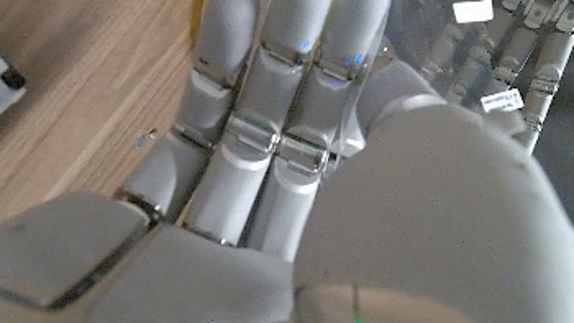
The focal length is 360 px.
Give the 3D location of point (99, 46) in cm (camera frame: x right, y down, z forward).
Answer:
(-10.8, -6.1, 21.4)

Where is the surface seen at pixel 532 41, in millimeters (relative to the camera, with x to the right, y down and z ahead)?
(192, -87, 279)

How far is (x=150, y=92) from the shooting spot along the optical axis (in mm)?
284

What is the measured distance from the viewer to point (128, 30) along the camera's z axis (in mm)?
227

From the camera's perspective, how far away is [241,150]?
0.100 meters

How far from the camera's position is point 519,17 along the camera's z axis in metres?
0.282

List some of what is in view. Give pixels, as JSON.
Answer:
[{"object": "sheet", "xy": [441, 38]}]

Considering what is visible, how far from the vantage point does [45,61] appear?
0.188 metres

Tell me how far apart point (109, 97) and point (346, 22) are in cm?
20.1

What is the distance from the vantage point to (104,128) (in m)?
0.259

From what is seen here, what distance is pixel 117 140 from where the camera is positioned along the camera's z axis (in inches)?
11.03

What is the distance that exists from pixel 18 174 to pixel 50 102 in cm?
4.4

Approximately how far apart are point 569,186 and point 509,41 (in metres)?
0.471

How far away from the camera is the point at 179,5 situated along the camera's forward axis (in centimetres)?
25.7
